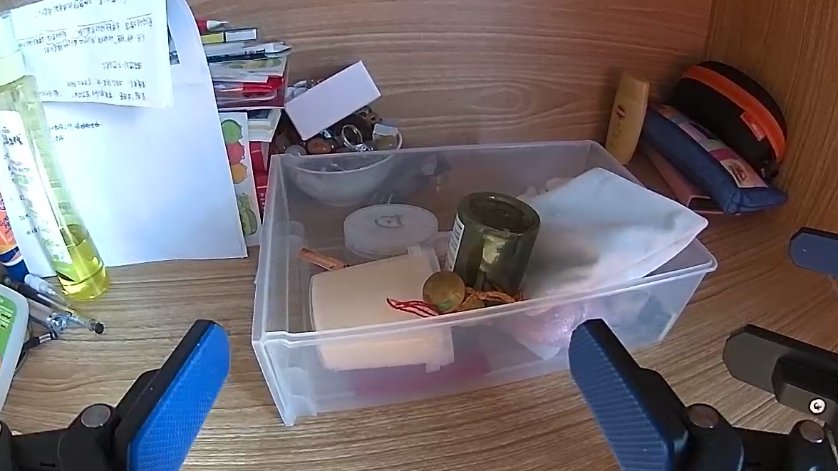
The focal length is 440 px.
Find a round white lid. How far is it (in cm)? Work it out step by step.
Location: (391, 227)
Edge pixels: (343, 233), (438, 229)
Size in pixels = √((438 - 343)² + (233 - 229)²) = 95 px
Real size ≈ 6.3 cm
Distance from the camera = focal length × real size / size in pixels = 440 × 6.3 / 95 = 29.2 cm
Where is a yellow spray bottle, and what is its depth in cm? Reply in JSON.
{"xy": [37, 163], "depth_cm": 21.0}
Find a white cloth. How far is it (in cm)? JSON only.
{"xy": [607, 227], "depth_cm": 20.1}
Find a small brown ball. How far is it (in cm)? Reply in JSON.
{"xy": [445, 289], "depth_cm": 18.9}
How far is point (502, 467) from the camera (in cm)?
19.2
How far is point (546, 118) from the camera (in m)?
0.47
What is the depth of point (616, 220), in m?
0.20
